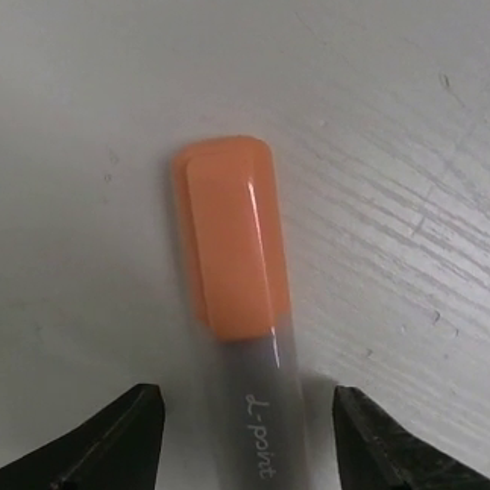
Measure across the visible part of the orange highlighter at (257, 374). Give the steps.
True span ≈ 2.2 cm
Edges: (207, 381), (296, 369)
Span in pixels = √((296 − 207)² + (381 − 369)²) = 90 px
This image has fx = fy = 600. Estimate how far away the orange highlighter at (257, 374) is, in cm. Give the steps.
Depth = focal length × true span ÷ span in pixels = 600 × 2.2 ÷ 90 = 14.7 cm
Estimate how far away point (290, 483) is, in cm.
14.8
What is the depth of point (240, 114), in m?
0.14
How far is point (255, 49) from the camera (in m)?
0.14
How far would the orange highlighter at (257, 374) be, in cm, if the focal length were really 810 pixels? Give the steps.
Depth = focal length × true span ÷ span in pixels = 810 × 2.2 ÷ 90 = 19.8 cm
